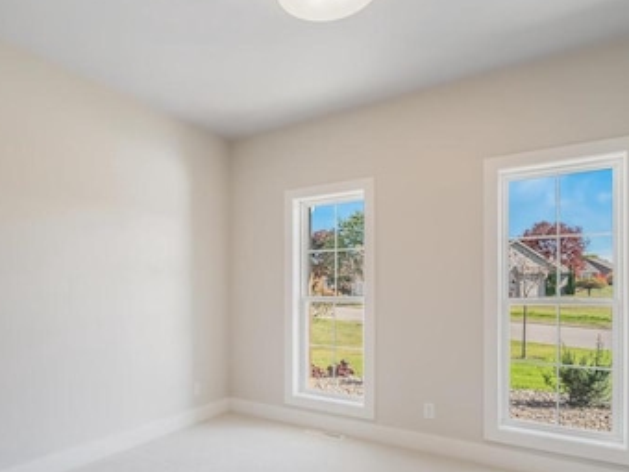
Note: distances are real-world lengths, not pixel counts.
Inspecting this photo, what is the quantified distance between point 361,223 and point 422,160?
74 cm

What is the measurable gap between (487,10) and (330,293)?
238cm

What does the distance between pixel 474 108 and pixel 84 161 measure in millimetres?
2798

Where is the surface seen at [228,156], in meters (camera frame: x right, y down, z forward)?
(-0.91, -0.78, 4.64)

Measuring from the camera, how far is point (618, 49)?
317cm

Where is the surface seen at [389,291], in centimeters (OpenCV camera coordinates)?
(56, 46, 372)

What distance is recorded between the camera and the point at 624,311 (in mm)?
3020

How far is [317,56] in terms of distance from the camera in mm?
3116

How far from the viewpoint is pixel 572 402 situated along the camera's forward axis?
10.6 ft

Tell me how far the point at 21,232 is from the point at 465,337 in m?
3.10

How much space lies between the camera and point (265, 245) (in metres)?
4.36

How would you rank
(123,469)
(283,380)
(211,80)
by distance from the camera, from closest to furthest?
(123,469) < (211,80) < (283,380)

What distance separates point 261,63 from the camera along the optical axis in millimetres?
3166

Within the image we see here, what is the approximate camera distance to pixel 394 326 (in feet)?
12.0

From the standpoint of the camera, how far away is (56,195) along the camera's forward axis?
2892 millimetres

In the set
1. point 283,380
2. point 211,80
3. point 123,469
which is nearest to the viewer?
point 123,469

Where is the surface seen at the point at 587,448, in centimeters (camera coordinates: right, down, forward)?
(168, 135, 302)

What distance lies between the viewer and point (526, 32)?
118 inches

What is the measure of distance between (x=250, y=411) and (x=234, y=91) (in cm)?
287

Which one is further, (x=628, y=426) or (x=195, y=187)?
(x=195, y=187)

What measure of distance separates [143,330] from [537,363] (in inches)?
114

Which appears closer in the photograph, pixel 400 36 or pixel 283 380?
pixel 400 36
